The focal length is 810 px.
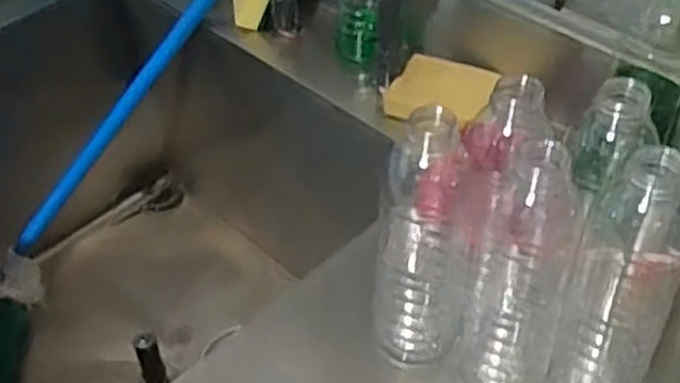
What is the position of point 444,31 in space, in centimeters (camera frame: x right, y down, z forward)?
(10.5, -16.1, 82.0)

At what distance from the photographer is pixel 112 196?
118.2cm

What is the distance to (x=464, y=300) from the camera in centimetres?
58.3

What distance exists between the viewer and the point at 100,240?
1175 mm

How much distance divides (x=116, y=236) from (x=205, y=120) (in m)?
0.226

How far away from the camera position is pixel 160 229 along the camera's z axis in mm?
1189

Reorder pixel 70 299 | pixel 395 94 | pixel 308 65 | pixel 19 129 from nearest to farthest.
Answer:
pixel 395 94
pixel 308 65
pixel 70 299
pixel 19 129

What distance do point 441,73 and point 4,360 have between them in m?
0.751

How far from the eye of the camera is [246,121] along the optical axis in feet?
3.601

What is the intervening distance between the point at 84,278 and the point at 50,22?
0.390 m

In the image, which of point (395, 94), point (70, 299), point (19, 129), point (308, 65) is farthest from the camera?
point (19, 129)

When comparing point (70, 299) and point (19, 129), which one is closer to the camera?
point (70, 299)

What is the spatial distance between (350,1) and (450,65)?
13.0 cm

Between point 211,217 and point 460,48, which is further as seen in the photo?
point 211,217

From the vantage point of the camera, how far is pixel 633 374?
55.9 cm

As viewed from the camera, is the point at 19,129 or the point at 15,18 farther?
the point at 19,129

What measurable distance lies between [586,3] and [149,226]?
0.683m

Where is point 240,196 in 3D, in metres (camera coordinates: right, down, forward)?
(-0.147, 0.008, 1.199)

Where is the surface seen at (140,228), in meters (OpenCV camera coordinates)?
(-0.294, 0.055, 1.190)

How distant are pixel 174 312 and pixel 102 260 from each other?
0.140m

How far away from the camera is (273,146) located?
1.118 m

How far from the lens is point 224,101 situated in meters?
1.080

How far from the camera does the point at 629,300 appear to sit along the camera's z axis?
53.9 cm
